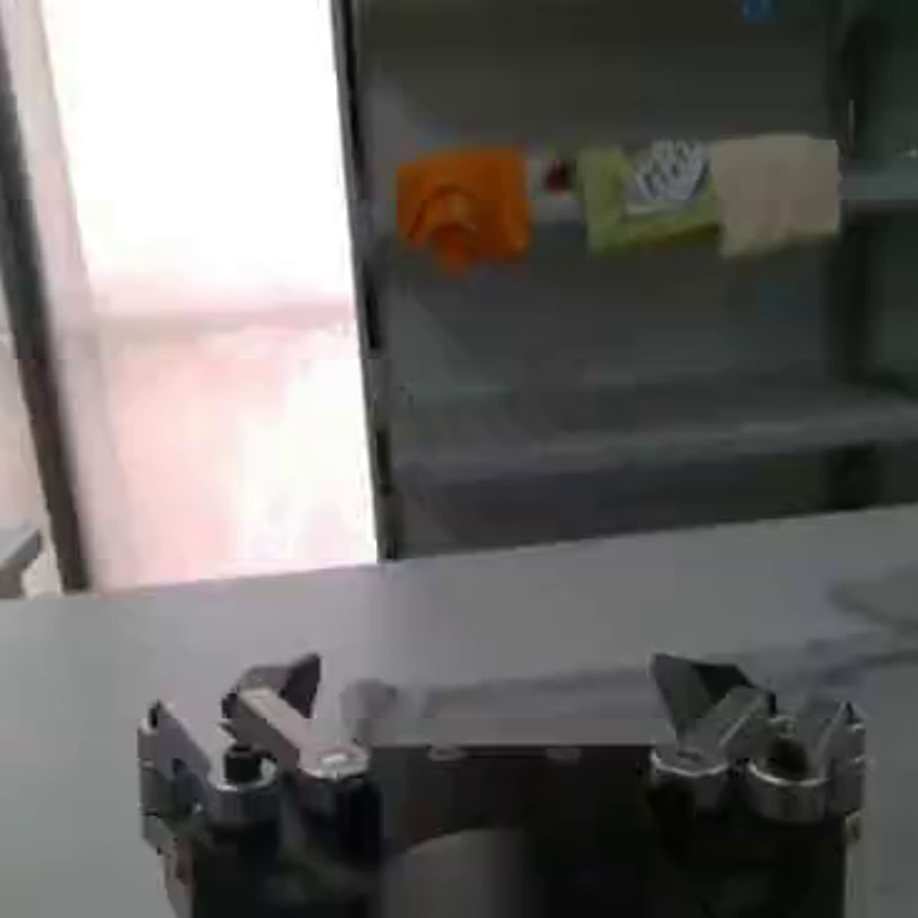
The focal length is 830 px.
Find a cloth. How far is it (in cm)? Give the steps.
Pixel: (462, 190)
Edges: (397, 210), (527, 210)
Span in pixels = 527 - 397 = 130 px
Actual span ≈ 17.8 cm
Distance = focal length × actual span / span in pixels = 830 × 17.8 / 130 = 113.6 cm
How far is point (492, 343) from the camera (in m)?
1.56
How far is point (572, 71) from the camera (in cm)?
147.5
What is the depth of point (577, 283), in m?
1.55
